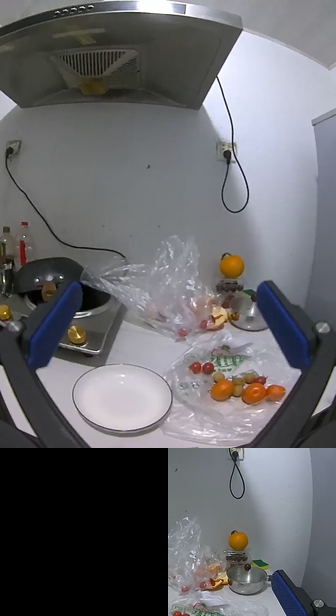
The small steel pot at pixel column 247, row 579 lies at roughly 575mm from the camera.
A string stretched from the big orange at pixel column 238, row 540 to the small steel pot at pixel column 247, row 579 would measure 207mm.
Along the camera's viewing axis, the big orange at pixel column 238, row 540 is 712mm out.
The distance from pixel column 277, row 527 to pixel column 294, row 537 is 137mm.
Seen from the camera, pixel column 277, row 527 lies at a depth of 884mm.
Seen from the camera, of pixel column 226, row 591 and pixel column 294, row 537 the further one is pixel column 294, row 537.
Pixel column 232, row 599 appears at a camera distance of 520mm.
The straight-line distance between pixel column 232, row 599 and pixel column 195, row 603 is 162mm.
